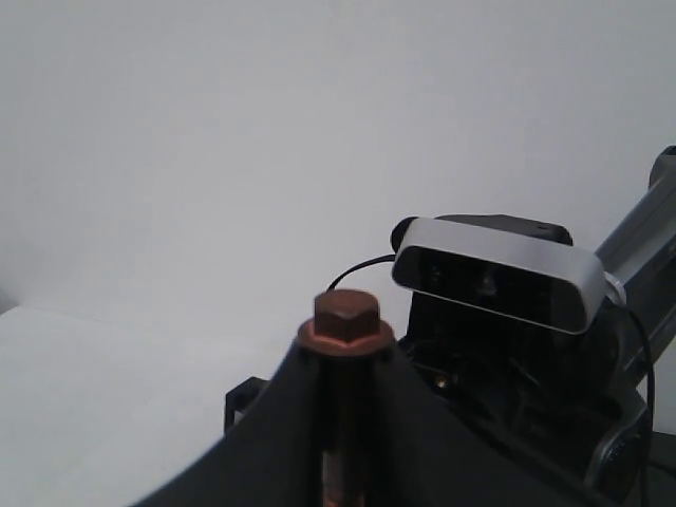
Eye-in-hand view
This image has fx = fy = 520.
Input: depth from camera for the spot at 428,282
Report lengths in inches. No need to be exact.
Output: 8
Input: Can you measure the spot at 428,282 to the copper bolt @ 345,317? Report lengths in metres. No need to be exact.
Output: 0.11
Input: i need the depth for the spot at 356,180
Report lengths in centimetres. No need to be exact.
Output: 65
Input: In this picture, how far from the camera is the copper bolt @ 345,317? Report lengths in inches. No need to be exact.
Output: 4
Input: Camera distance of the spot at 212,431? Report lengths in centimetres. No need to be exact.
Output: 53
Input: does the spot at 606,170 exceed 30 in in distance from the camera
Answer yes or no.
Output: no
